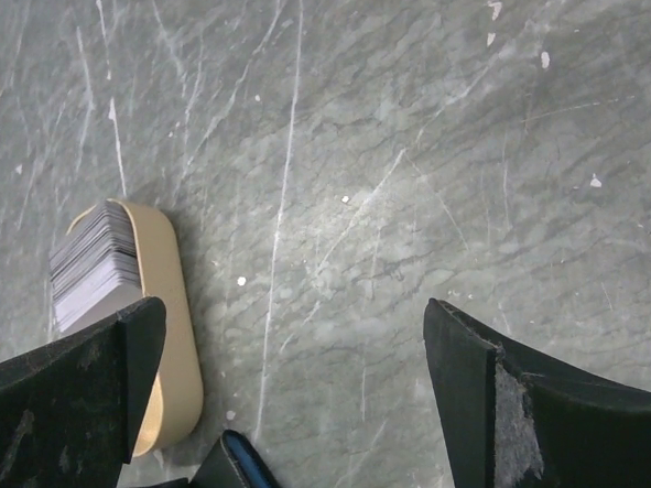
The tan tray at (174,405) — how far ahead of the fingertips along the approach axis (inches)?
The tan tray is 1.8 inches ahead.
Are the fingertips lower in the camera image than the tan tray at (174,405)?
No.
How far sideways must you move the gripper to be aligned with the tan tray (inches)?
Something like 3.4 inches left.
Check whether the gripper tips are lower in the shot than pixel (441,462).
No.
